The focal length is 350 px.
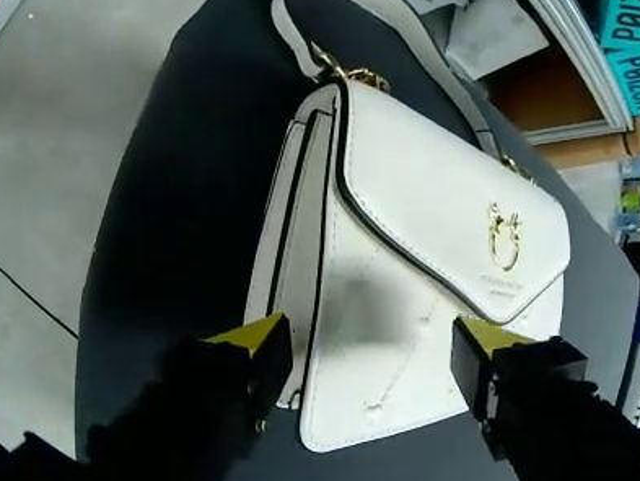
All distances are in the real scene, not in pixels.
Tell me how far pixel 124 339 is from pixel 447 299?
0.13 m

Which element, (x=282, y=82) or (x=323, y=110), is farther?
(x=282, y=82)

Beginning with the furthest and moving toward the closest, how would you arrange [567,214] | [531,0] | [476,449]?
[531,0] > [567,214] > [476,449]

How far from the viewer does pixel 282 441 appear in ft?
0.52

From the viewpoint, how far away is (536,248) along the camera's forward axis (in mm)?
161

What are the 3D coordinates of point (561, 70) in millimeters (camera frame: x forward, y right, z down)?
(975, 922, -643)

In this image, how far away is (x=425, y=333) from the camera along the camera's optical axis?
123mm

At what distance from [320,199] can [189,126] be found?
2.79 inches

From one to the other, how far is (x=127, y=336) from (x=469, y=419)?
0.25 m

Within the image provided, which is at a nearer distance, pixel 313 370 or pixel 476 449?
pixel 313 370

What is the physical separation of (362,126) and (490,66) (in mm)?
1339

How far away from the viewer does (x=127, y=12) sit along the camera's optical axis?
27.02 inches

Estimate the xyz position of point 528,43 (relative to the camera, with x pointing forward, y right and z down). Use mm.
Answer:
(899, 717, -683)

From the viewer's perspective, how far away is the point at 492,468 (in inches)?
10.65

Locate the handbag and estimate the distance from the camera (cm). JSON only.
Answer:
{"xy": [419, 253], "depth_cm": 11.5}

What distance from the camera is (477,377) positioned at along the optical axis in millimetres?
79

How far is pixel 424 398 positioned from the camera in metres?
0.12

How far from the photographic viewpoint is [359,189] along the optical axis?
10.6 cm
